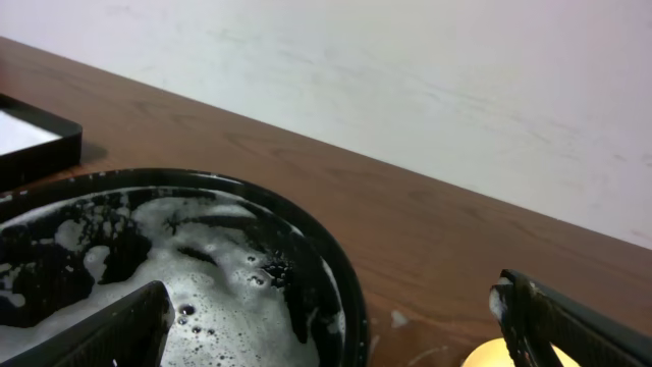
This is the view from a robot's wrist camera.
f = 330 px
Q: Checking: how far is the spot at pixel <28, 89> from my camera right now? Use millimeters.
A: 559 mm
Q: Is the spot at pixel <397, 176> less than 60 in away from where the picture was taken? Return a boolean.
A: true
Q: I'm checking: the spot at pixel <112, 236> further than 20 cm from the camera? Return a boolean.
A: true
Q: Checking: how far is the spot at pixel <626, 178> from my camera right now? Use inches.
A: 20.9 in
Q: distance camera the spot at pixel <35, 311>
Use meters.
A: 0.246 m
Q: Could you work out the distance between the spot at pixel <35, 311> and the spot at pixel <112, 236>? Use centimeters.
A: 9.0 cm
